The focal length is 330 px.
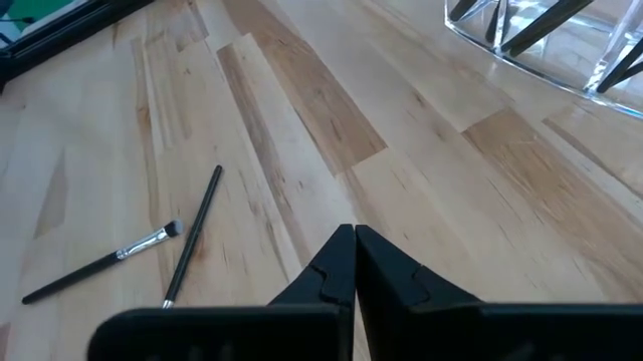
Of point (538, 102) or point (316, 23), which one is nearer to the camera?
point (538, 102)

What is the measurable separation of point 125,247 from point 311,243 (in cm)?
15.1

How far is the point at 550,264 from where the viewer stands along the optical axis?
0.16 meters

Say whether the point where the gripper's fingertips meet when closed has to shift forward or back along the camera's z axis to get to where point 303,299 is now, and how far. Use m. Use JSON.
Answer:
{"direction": "back", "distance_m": 0.050}

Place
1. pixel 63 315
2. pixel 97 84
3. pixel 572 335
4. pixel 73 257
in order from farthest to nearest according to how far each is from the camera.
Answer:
pixel 97 84 > pixel 73 257 > pixel 63 315 > pixel 572 335

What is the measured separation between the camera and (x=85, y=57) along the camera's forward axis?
452mm

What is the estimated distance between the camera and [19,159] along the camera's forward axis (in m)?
0.36

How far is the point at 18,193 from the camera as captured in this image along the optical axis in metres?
0.33

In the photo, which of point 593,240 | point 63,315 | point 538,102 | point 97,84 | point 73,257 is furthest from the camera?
point 97,84

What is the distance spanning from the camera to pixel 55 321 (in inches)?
9.10

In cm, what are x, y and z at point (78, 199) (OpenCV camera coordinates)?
(-22.7, 1.6, 29.6)

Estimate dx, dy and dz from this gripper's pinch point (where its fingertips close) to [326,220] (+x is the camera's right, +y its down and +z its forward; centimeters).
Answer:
(-1.1, 0.7, 10.3)

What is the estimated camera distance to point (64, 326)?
227 millimetres

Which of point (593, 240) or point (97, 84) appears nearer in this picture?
point (593, 240)

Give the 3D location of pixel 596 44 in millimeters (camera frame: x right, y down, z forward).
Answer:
(184, -93, 220)

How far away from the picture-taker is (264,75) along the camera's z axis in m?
0.31

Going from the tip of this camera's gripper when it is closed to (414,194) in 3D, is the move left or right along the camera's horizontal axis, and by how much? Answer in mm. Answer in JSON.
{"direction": "right", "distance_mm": 44}

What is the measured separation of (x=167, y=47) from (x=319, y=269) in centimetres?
42.4

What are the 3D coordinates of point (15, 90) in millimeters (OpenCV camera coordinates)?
(-442, -129, 460)

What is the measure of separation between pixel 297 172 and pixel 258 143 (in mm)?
50

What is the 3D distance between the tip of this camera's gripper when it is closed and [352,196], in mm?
107

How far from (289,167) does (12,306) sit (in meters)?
0.24

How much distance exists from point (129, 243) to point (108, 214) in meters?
0.04

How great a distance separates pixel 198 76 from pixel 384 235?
0.878ft

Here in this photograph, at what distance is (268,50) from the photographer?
1.089 feet

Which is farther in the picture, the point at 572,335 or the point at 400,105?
the point at 400,105

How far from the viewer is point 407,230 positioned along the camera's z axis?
0.632ft
